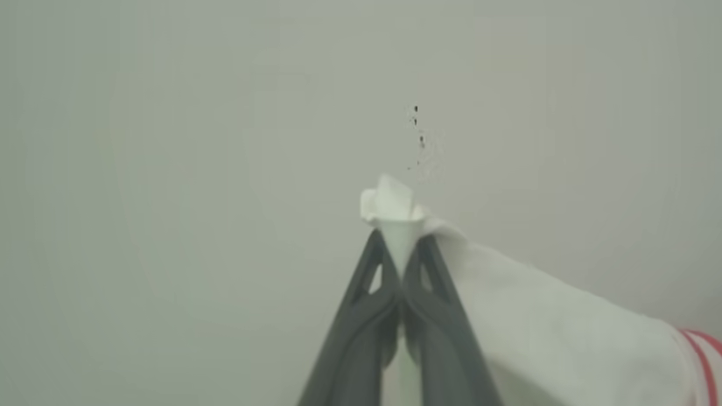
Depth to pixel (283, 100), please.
0.373 meters
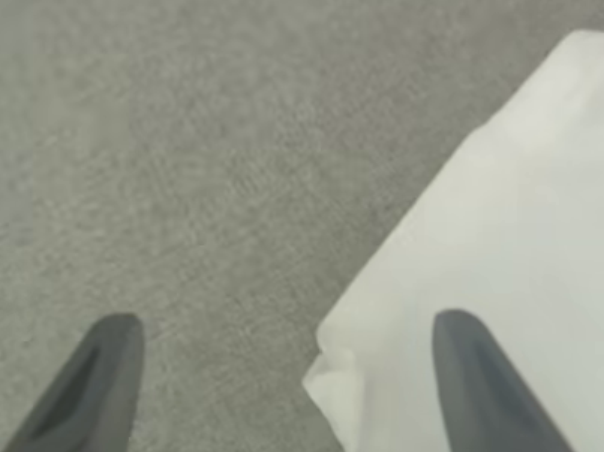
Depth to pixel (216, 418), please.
0.193 meters
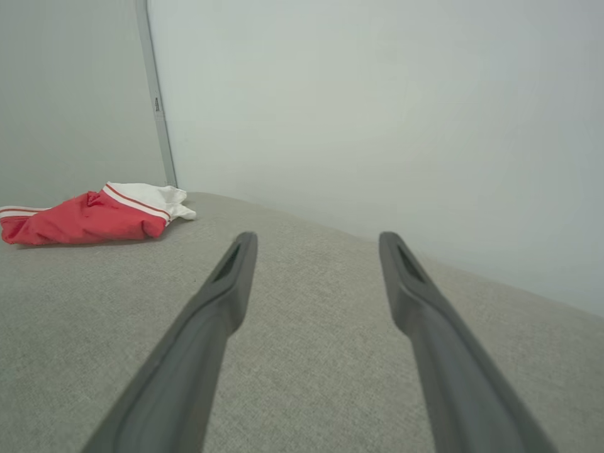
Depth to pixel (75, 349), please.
0.254 meters
